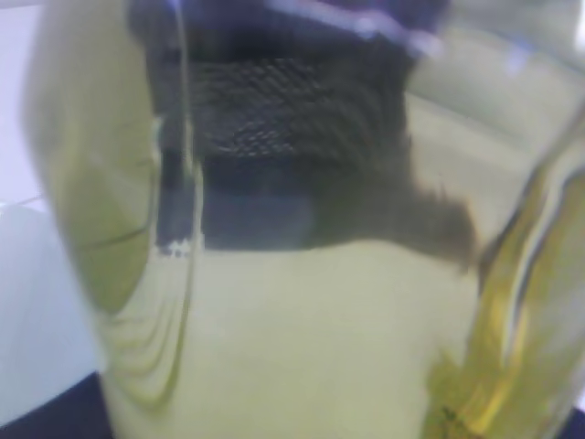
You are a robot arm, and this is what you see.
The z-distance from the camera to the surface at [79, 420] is 6.6 cm.
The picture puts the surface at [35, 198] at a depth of 27.7 cm.
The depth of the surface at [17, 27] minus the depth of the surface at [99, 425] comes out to 53.0 cm.
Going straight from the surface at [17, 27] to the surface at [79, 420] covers 67.6 cm.
